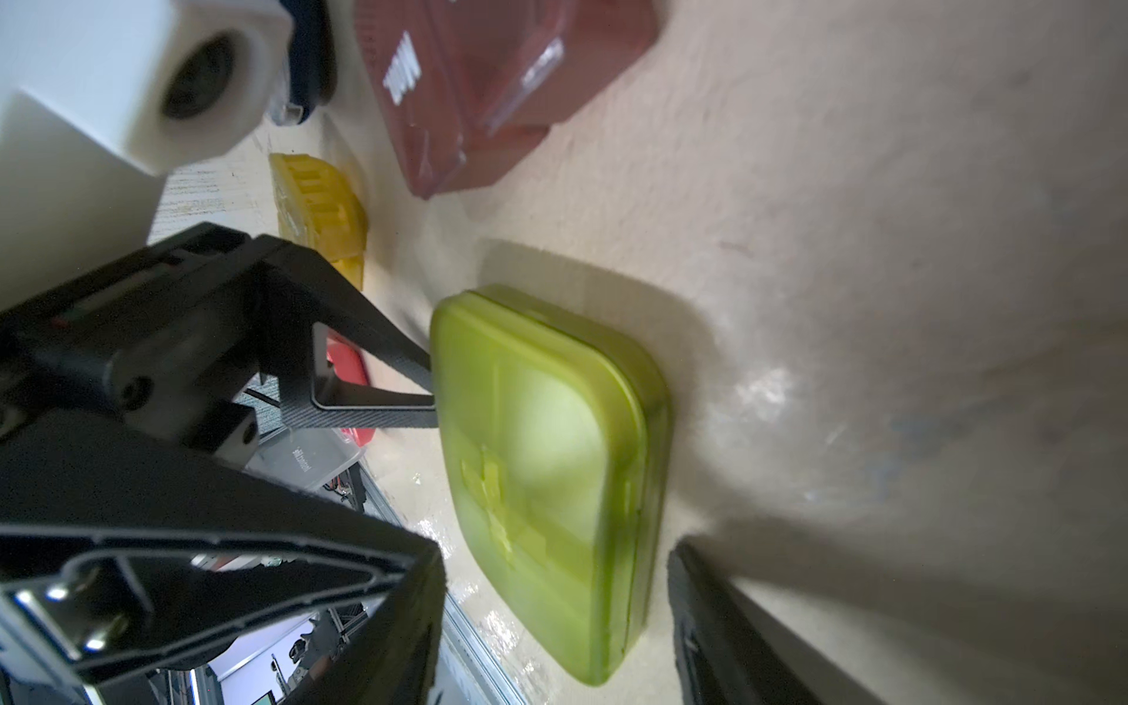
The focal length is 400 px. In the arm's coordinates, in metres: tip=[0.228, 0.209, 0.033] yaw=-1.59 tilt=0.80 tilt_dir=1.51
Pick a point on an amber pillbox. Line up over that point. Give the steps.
Amber pillbox: pixel (318, 202)
Going straight down, the gripper lands at: (560, 574)
Offset right in the picture ≈ -0.146 m
Offset up in the picture ≈ 0.068 m
Picture right, in the arm's axes = (cos(yaw), sin(yaw)) = (cos(-1.59), sin(-1.59)) = (-0.019, -1.000)
Picture up, in the arm's axes = (-sin(yaw), cos(yaw)) = (1.000, -0.019)
Move = offset right × picture right + offset up × picture up = -0.146 × (-0.019, -1.000) + 0.068 × (1.000, -0.019) = (0.071, 0.145) m
Goal = tip + move = (0.228, 0.209) + (0.071, 0.145) = (0.299, 0.354) m
Length of the move = √(0.071² + 0.145²) = 0.161 m
Already lined up (within 0.02 m)? 0.161 ≥ 0.02, so no
